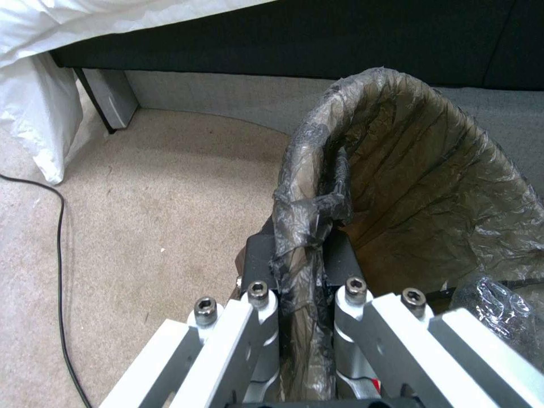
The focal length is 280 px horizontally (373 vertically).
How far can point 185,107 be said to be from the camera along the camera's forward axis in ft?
2.766

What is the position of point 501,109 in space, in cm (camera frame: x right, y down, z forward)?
(43.7, -14.0, 51.6)

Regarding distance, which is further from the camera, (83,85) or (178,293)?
(83,85)

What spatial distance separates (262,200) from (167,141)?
0.343m

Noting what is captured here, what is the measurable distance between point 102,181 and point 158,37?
362 millimetres

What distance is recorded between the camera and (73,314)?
576 mm

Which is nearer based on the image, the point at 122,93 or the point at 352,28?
the point at 352,28

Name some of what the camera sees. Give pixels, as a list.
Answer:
- dark bag liner (309, 226)

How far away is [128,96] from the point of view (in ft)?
2.754

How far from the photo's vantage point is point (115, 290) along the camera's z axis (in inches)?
23.31

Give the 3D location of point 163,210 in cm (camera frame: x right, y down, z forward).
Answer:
(-26.8, 0.6, 68.5)

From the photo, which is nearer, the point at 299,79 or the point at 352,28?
the point at 352,28

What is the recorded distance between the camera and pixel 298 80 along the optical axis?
25.81 inches

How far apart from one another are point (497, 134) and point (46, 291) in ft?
3.243

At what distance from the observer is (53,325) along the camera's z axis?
0.568 m

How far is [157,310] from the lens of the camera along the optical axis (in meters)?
0.557

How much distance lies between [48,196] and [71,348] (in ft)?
1.270

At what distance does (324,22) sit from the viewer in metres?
0.489
